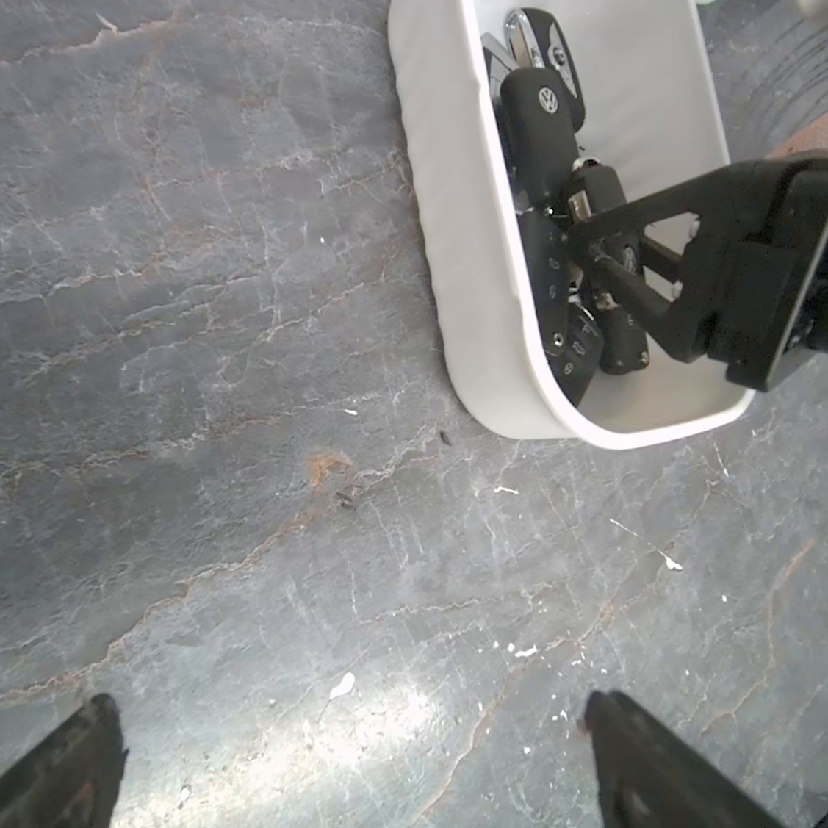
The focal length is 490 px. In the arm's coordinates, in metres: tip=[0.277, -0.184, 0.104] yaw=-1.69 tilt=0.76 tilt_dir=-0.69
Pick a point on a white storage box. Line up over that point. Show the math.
White storage box: at (650, 131)
Spot straight below the gripper: (232, 620)
Gap right in the picture ≈ 0.220 m
Gap up in the picture ≈ 0.237 m
Picture right, in the arm's axes = (cos(yaw), sin(yaw)) = (cos(-1.69), sin(-1.69)) = (-0.119, -0.993)
Picture up, in the arm's axes = (-sin(yaw), cos(yaw)) = (0.993, -0.119)
Move = gap right * picture right + gap up * picture up = 0.220 * (-0.119, -0.993) + 0.237 * (0.993, -0.119) = (0.209, -0.247) m
Goal = tip + move = (0.277, -0.184) + (0.209, -0.247) = (0.486, -0.431) m
Distance to move = sqrt(0.209^2 + (-0.247)^2) = 0.324 m
Lined up already (within 0.02 m)? 0.324 >= 0.02, so no
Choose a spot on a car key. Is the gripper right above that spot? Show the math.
Car key: at (533, 95)
Spot straight below the gripper: (232, 620)
Gap right in the picture ≈ 0.131 m
Gap up in the picture ≈ 0.226 m
Picture right, in the arm's axes = (cos(yaw), sin(yaw)) = (cos(-1.69), sin(-1.69)) = (-0.119, -0.993)
Picture up, in the arm's axes = (-sin(yaw), cos(yaw)) = (0.993, -0.119)
Move = gap right * picture right + gap up * picture up = 0.131 * (-0.119, -0.993) + 0.226 * (0.993, -0.119) = (0.209, -0.157) m
Goal = tip + move = (0.277, -0.184) + (0.209, -0.157) = (0.486, -0.341) m
Distance to move = sqrt(0.209^2 + (-0.157)^2) = 0.261 m
Lined up (within 0.02 m)? 0.261 >= 0.02, so no
